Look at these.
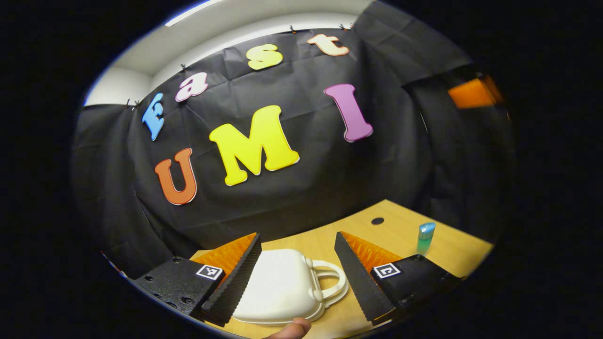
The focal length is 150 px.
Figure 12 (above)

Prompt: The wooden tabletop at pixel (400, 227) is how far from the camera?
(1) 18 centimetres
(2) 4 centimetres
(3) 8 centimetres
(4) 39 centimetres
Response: (4) 39 centimetres

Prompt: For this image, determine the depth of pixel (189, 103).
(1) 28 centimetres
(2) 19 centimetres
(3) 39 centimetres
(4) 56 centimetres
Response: (4) 56 centimetres

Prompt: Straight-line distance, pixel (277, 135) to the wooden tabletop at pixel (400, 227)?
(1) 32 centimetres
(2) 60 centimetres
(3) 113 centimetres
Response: (2) 60 centimetres

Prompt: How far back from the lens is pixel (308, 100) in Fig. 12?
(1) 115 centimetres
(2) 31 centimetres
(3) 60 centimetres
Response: (3) 60 centimetres

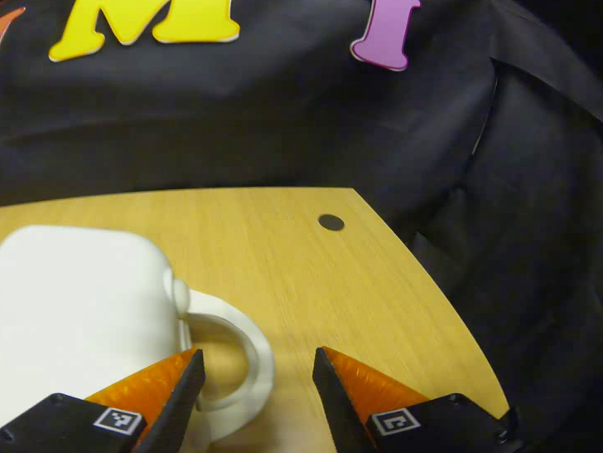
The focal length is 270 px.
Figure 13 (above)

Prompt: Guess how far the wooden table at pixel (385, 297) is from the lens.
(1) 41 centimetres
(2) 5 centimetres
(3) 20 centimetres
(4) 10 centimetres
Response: (1) 41 centimetres

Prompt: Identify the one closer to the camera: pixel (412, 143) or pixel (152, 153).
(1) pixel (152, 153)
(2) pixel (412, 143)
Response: (1) pixel (152, 153)

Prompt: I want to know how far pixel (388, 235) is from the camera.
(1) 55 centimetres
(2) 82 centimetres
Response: (1) 55 centimetres

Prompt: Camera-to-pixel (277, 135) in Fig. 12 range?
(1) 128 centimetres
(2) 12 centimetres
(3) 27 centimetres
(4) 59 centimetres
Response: (4) 59 centimetres

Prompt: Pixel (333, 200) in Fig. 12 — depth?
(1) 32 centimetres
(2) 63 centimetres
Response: (2) 63 centimetres

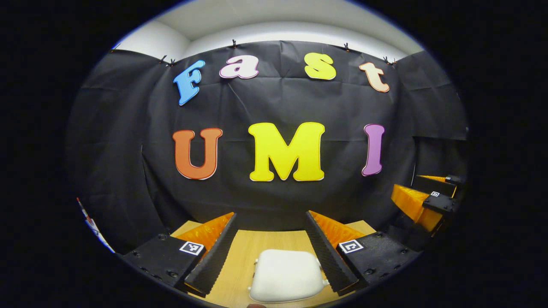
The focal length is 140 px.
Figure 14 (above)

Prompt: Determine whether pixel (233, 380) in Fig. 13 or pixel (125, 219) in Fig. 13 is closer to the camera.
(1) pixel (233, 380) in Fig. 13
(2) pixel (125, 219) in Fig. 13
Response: (1) pixel (233, 380) in Fig. 13

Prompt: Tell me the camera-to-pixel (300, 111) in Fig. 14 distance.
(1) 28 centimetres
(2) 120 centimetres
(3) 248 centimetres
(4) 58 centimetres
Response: (4) 58 centimetres

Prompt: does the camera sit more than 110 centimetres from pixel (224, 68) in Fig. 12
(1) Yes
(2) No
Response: (2) No

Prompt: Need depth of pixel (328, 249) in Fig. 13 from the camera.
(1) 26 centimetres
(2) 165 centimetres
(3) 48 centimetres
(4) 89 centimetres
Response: (3) 48 centimetres

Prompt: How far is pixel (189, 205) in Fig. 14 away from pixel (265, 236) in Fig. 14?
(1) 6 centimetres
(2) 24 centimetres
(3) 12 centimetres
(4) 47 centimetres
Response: (4) 47 centimetres

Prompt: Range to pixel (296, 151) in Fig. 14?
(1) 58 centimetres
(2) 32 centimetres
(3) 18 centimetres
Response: (1) 58 centimetres

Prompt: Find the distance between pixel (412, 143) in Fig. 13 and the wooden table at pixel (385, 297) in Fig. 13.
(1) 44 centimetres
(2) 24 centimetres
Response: (1) 44 centimetres

